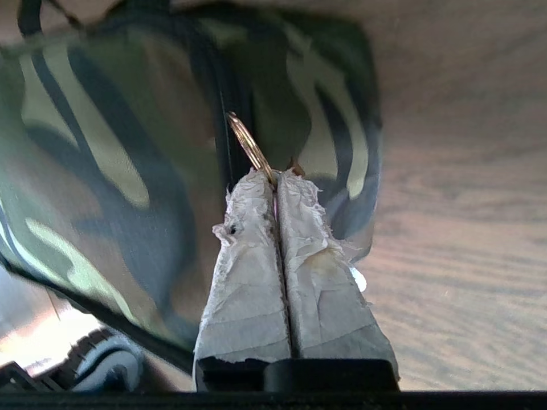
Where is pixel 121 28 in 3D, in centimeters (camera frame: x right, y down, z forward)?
(-6.4, -7.5, 15.0)

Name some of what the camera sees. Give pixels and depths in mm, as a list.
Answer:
- bag [92,171]: 201 mm

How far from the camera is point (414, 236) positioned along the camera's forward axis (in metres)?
0.292

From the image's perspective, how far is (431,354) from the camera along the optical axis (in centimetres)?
32.4

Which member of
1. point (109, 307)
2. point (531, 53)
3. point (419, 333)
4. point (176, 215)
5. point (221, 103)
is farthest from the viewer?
point (419, 333)

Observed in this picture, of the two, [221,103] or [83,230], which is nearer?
[221,103]

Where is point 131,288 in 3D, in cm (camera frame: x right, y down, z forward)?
(-9.5, 5.6, 23.6)

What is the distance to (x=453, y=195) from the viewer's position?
0.264 meters

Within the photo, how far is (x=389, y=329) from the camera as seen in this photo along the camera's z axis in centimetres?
33.8

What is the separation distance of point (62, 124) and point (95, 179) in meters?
0.034

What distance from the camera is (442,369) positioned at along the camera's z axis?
12.71 inches

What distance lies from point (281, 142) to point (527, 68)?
0.492ft

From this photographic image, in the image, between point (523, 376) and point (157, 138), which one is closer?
point (157, 138)

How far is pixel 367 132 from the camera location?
0.249 meters

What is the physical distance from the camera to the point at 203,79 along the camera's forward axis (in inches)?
5.67

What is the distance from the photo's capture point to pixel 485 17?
218mm

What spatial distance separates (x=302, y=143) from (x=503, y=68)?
129mm

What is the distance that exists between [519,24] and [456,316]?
8.09 inches
